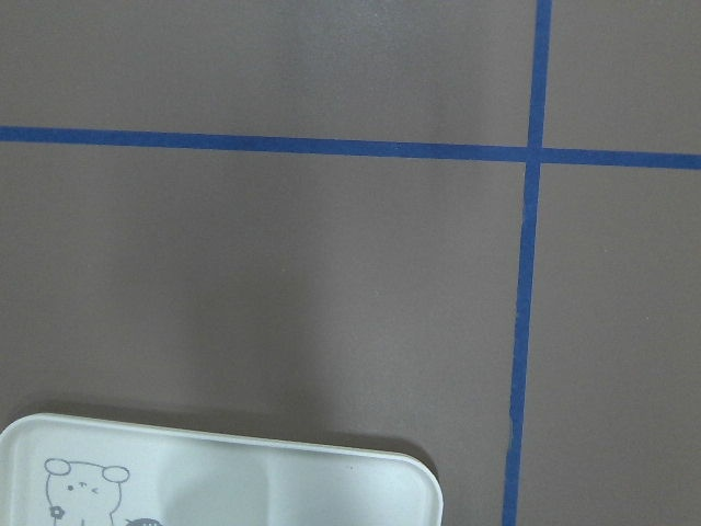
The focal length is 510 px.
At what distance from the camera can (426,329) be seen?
0.350m

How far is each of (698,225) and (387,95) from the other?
0.751 ft

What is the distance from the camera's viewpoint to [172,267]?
1.145 feet

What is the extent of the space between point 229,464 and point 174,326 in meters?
0.104

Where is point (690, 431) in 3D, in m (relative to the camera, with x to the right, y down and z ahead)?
(0.238, 0.119, 0.352)

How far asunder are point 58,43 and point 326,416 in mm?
314

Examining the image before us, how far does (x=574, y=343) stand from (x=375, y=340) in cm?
13.8

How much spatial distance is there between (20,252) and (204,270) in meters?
0.129

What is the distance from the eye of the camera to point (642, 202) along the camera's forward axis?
34.2cm

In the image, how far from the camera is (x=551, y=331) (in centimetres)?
34.8

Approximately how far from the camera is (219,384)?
13.93 inches

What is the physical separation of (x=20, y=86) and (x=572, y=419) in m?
0.443

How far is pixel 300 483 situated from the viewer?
354 millimetres

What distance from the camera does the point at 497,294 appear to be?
0.347 m

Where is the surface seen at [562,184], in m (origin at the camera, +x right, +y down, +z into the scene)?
(0.143, -0.052, 0.342)

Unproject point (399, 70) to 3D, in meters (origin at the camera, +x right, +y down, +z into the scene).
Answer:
(0.032, -0.127, 0.338)

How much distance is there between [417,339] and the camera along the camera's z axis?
350 mm

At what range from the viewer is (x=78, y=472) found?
35.5cm
